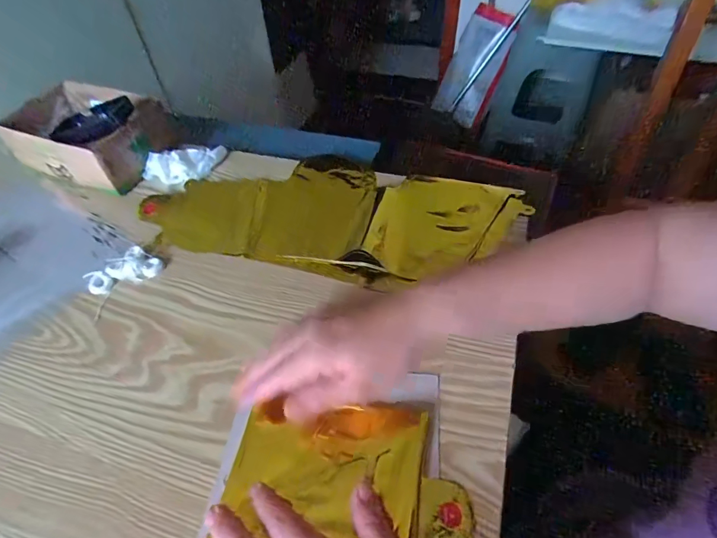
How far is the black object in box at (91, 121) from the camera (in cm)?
52.1
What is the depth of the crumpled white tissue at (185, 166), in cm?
54.5
